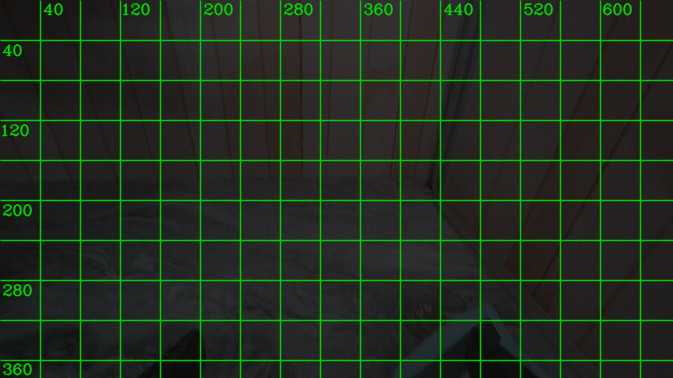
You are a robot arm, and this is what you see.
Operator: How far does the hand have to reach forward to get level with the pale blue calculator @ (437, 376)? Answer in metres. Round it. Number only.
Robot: 0.06
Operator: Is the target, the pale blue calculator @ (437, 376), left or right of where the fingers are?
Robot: right
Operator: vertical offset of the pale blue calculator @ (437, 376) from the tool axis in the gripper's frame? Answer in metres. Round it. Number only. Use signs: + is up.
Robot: -0.11
